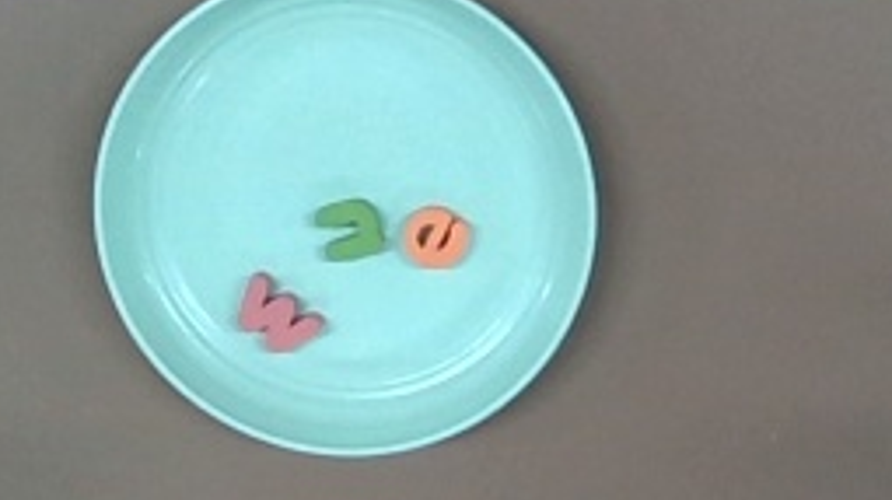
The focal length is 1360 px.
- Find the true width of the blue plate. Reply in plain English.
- The width across the blue plate works out to 197 millimeters.
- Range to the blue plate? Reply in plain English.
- Along the camera's viewing axis, the blue plate is 541 millimeters out.
